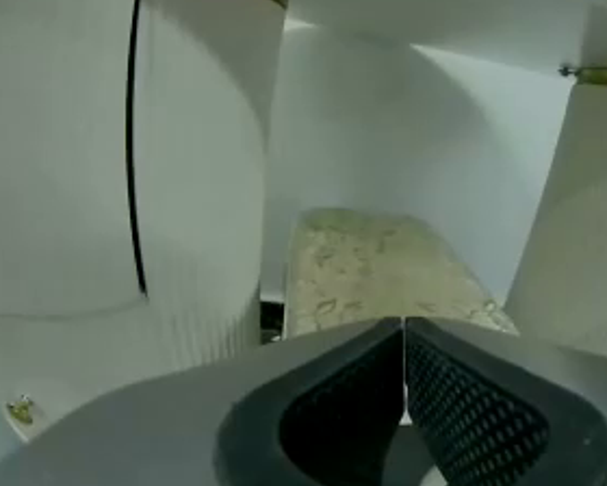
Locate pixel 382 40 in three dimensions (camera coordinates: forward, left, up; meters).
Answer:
(0.539, -0.136, 0.390)

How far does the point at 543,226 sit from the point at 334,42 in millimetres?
508

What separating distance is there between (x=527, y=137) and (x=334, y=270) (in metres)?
0.563

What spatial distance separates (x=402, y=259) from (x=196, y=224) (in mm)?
272

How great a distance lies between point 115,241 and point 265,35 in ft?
0.683

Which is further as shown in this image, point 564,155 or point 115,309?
point 564,155

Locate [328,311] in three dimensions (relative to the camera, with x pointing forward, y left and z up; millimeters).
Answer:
(343, -24, -69)

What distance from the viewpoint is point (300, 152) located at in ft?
2.206

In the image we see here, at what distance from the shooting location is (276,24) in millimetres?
276

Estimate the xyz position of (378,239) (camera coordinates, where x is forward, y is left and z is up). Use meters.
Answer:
(0.480, -0.108, 0.003)

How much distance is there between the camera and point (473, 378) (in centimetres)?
7.3

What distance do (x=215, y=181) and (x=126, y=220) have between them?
79mm

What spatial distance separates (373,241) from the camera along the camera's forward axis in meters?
0.476

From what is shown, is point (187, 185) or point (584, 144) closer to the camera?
point (187, 185)

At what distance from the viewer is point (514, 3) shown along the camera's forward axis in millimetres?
158

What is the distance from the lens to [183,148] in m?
0.238

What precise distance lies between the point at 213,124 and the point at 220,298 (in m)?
0.169

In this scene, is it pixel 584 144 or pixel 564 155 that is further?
pixel 564 155

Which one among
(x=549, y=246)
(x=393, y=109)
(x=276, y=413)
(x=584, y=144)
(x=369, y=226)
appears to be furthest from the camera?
(x=393, y=109)

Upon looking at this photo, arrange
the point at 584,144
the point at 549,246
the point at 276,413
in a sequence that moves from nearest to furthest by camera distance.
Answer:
1. the point at 276,413
2. the point at 584,144
3. the point at 549,246

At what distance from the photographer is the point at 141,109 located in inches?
7.96

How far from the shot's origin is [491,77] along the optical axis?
1.771 ft

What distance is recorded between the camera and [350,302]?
35.4 centimetres
